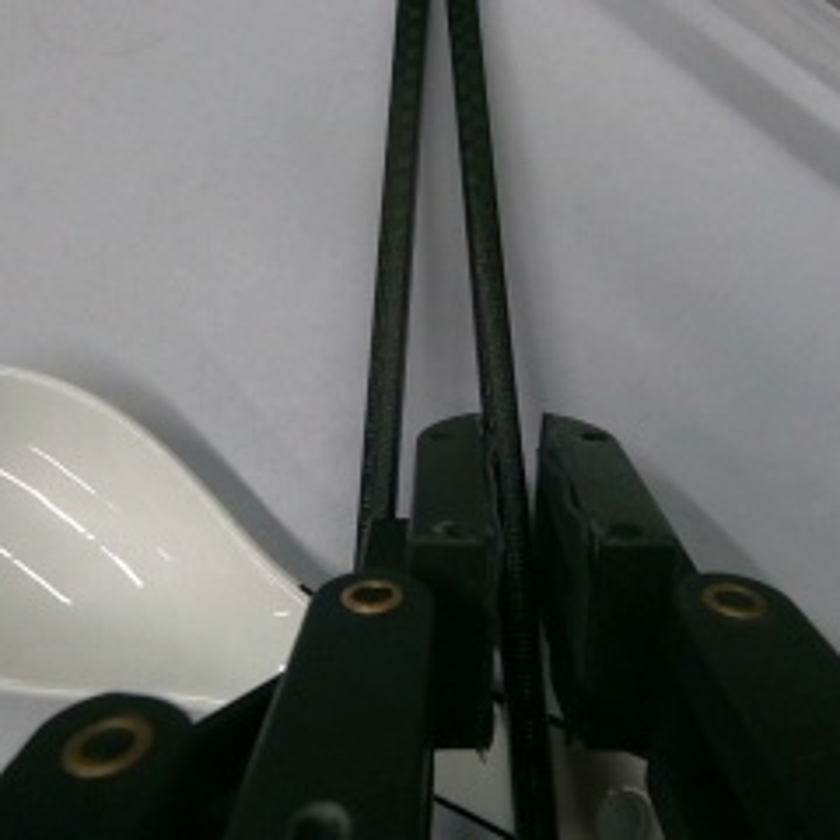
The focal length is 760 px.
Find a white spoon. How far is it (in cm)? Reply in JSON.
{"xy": [29, 554], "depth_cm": 11.0}
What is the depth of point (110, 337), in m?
0.130
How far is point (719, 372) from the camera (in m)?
0.118
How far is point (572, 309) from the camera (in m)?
0.124
